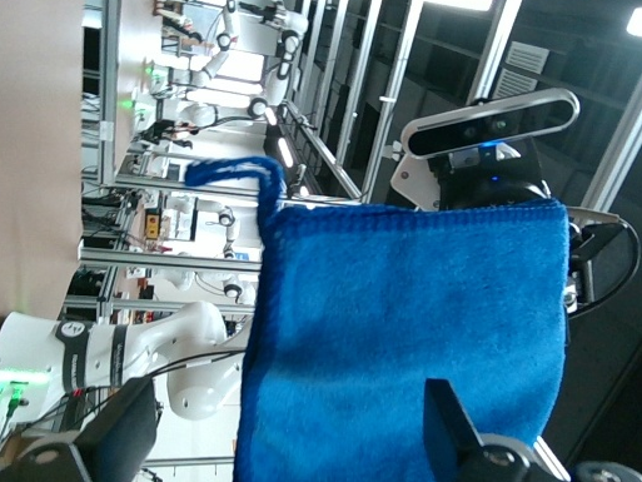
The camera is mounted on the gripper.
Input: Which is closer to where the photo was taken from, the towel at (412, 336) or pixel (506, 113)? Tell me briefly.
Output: The closer one is the towel at (412, 336).
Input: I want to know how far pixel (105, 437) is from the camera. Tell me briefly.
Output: Around 11.9 centimeters.
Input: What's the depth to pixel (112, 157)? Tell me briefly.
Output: Roughly 209.3 centimeters from the viewpoint.
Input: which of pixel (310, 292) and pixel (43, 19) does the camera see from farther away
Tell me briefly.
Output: Looks like pixel (43, 19).
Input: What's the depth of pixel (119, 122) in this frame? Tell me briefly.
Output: The depth is 215.6 centimeters.
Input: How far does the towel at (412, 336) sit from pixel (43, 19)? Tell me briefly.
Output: It's about 105.9 centimeters.
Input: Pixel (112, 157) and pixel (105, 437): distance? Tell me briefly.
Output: Around 219.2 centimeters, point to point.
